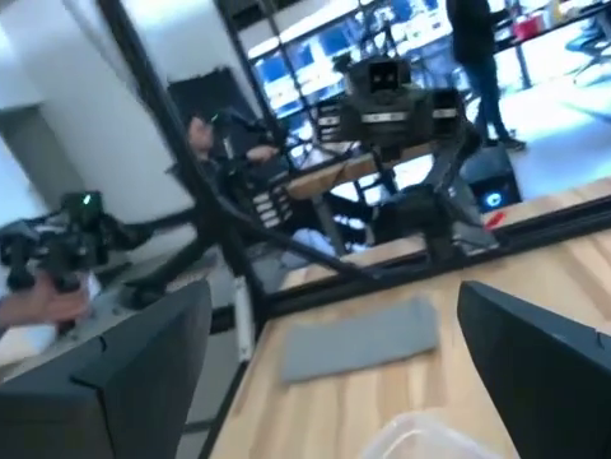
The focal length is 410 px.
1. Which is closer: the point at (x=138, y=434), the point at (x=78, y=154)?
the point at (x=138, y=434)
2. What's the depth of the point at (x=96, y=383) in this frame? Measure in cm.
5.7 centimetres
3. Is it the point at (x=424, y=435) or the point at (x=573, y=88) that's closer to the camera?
the point at (x=424, y=435)
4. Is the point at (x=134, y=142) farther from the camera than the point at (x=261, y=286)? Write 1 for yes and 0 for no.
1
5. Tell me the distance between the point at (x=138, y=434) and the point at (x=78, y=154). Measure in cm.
422.2 centimetres
